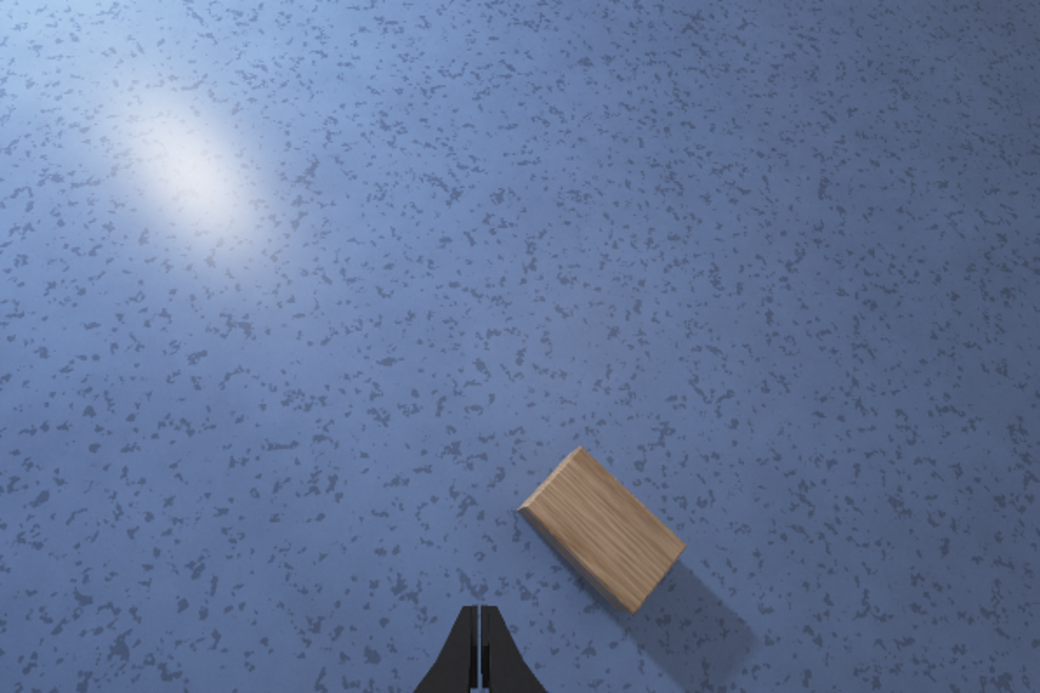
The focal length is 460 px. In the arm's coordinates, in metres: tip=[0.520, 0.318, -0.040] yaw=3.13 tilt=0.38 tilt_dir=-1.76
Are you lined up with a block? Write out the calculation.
Block: pixel (603, 530)
Where the gripper would land: (471, 604)
Offset right in the image ~ 0.058 m
Offset up in the image ~ 0.033 m
Image right, in the arm's axes = (cos(yaw), sin(yaw)) = (cos(3.13), sin(3.13)) = (-1.000, 0.012)
Image up, in the arm's axes = (-sin(yaw), cos(yaw)) = (-0.012, -1.000)
Move = offset right * image right + offset up * image up = 0.058 * (-1.000, 0.012) + 0.033 * (-0.012, -1.000) = (-0.058, -0.032) m
Target = tip + move = (0.520, 0.318) + (-0.058, -0.032) = (0.462, 0.286) m
Length of the move = sqrt((-0.058)**2 + (-0.032)**2) = 0.066 m
Lined up (within 0.02 m)? 0.066 >= 0.02, so no
